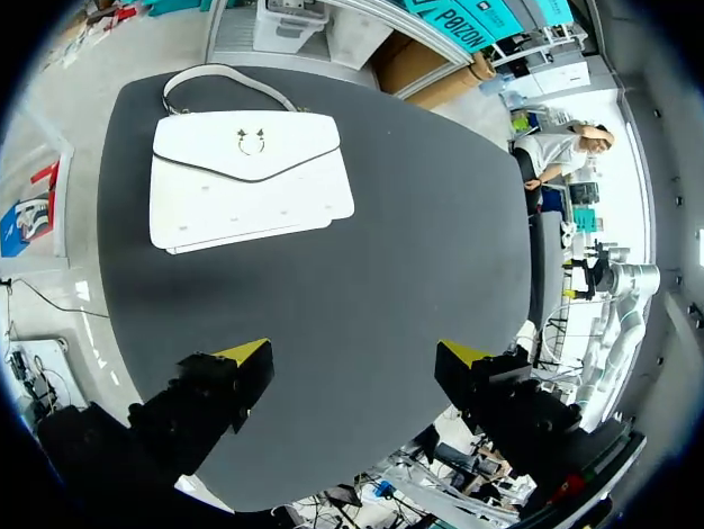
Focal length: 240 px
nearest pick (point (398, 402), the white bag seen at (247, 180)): The white bag seen at (247, 180).
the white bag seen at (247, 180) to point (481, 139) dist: 0.67 metres.
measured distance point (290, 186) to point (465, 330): 0.47 metres.
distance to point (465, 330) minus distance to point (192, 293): 0.27 metres.
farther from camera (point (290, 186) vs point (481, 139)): Point (481, 139).
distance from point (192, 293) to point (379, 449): 0.42 metres.
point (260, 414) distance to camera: 0.25 metres.
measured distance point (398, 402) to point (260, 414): 0.25 metres.
